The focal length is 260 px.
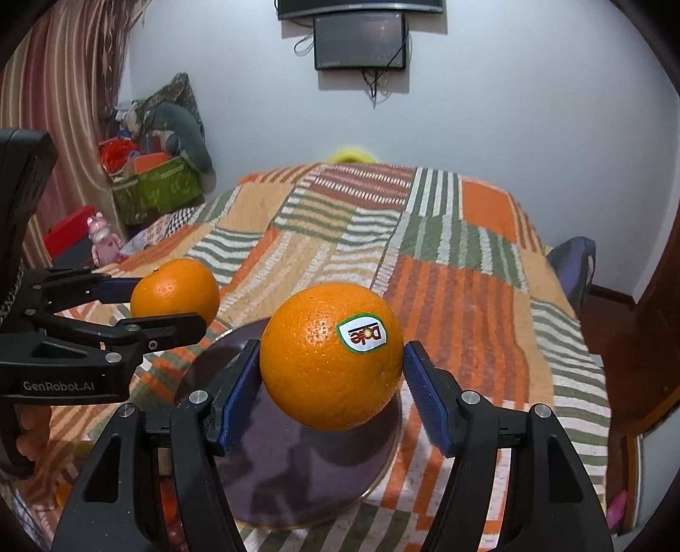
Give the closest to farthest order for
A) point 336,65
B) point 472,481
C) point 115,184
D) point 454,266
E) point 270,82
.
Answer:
1. point 472,481
2. point 454,266
3. point 336,65
4. point 270,82
5. point 115,184

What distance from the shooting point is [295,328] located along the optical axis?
0.10m

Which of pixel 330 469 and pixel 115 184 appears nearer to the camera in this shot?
pixel 330 469

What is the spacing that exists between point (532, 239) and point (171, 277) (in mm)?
548

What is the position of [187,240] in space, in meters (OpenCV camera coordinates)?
(-0.262, -0.075, 0.421)

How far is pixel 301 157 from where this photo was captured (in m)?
1.24

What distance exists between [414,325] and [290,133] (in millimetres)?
1237

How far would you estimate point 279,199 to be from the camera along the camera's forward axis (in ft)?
1.49

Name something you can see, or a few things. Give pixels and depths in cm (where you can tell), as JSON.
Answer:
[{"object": "stickered orange", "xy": [327, 361], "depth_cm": 9.1}, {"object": "wall screen", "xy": [361, 40]}]

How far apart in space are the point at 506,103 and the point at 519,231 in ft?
2.83

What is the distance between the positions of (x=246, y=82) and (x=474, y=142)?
116.7 centimetres

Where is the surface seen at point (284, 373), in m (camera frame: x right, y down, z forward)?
(-0.018, 0.034, 0.093)

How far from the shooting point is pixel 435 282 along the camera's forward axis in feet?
1.01

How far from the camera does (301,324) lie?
3.91 inches

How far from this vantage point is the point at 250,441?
0.17 m

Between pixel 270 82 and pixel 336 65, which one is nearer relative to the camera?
pixel 336 65

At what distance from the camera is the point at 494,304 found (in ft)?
0.92

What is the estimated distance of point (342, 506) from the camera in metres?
0.12
